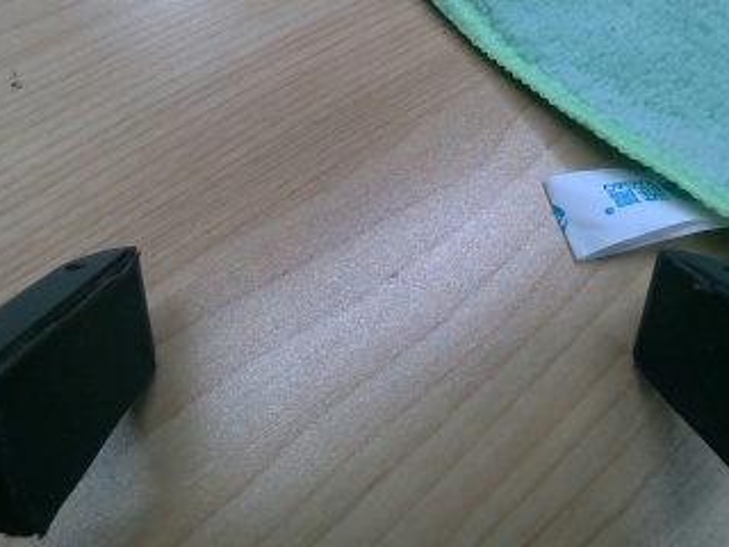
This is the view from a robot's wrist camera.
i need the depth for the point at (39, 76)

12.0 centimetres.

When you look at this picture and think about how far things are from the camera, which would you say is nearer, the point at (317, 281) or the point at (238, 37)?

The point at (317, 281), it seems.

So how far away from us is the point at (64, 340) in this picture?

6.2 centimetres or so.

Compute the norm of the vector from the point at (64, 340) to the point at (39, 76).

Close to 9.2 centimetres.

